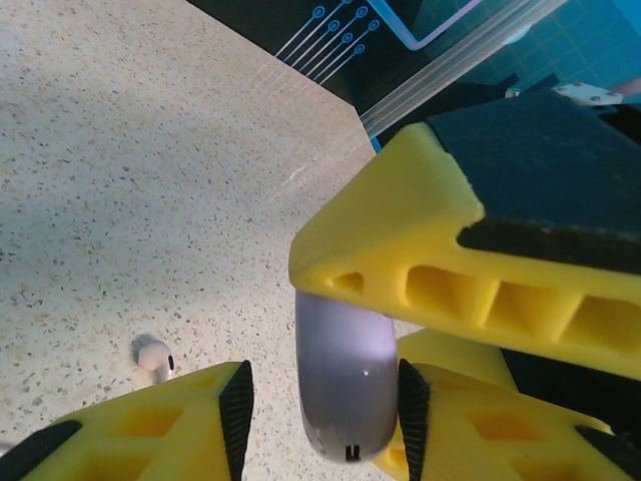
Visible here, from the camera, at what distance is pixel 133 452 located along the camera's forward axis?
6.0 cm

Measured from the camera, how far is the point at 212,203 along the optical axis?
312 mm

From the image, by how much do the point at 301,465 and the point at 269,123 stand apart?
1.138ft

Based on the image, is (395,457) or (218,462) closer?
(218,462)

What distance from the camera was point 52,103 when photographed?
241 millimetres

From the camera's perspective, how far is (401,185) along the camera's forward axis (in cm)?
6.4

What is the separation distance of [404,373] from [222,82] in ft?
1.314

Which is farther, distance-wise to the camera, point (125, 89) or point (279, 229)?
point (279, 229)

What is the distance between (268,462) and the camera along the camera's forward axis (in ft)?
0.787

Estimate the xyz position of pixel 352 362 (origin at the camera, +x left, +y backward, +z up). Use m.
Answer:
(-0.006, -0.076, -0.024)

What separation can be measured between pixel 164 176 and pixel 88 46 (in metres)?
0.114

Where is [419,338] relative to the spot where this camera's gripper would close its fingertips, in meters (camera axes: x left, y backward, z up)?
(-0.030, -0.029, 0.003)

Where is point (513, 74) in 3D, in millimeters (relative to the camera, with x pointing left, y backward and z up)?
(-324, -649, 277)

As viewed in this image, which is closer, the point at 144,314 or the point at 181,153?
the point at 144,314

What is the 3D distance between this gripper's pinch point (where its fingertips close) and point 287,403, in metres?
0.199

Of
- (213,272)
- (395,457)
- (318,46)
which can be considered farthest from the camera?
(318,46)

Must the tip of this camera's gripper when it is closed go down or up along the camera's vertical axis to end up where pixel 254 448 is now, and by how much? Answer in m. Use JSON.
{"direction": "down", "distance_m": 0.093}

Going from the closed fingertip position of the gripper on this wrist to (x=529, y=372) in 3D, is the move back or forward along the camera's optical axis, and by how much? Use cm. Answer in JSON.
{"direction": "forward", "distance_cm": 1.9}

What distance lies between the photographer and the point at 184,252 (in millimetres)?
267

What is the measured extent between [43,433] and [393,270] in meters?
0.063

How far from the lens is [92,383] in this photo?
186mm

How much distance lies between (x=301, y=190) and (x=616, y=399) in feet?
1.192

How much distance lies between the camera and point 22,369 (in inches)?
6.61

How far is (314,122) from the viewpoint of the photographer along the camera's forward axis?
0.558m

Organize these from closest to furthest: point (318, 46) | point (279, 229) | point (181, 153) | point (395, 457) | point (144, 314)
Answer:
point (395, 457) → point (144, 314) → point (181, 153) → point (279, 229) → point (318, 46)

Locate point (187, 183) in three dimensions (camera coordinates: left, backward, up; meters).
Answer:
(0.103, -0.301, 0.043)

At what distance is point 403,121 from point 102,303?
67.1 cm
